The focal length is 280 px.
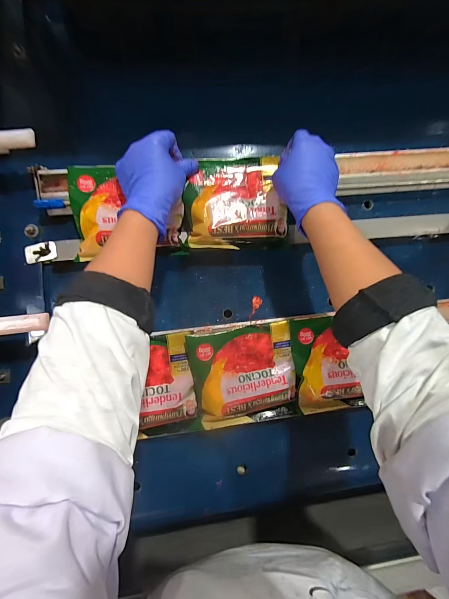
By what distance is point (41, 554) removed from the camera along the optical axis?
132mm

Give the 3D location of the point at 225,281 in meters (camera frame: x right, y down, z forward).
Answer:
(0.002, -0.026, 0.410)

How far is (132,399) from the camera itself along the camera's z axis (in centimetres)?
22.7

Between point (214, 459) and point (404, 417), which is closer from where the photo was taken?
point (404, 417)

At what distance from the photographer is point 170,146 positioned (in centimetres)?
34.8

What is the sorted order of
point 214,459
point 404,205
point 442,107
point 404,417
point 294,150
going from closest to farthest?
point 404,417 → point 294,150 → point 214,459 → point 404,205 → point 442,107

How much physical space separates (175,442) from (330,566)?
0.224m

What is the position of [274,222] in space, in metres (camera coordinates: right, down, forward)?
(0.069, -0.107, 0.386)

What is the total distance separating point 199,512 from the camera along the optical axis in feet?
1.291

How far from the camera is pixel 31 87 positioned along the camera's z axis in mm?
414

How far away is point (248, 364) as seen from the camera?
37.5 cm

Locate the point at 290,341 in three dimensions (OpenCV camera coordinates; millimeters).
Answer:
(91, 58, 383)

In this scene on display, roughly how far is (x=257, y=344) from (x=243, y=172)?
0.795ft

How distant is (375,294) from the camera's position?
0.786 ft

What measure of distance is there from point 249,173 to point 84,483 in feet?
1.264

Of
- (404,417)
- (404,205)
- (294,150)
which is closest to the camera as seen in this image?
(404,417)

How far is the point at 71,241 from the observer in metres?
0.384

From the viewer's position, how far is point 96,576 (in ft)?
0.515

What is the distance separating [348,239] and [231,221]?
15.4cm

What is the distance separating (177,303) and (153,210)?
0.146 meters

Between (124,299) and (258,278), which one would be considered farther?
(258,278)

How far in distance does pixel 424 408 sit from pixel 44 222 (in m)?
0.473
